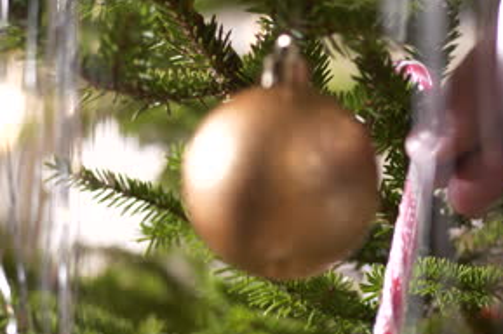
A grasp on the gold christmas ornament at [281, 178] requires a jaw opening of about 57 millimeters.
The range from the camera to the pink and white striped candy cane at [401, 263] is 401 millimeters.
From the image, the width of the ornament cap at [286, 65] is estimated at 13 millimeters.
The scene depth at the ornament cap at [286, 65] is 366 millimeters.
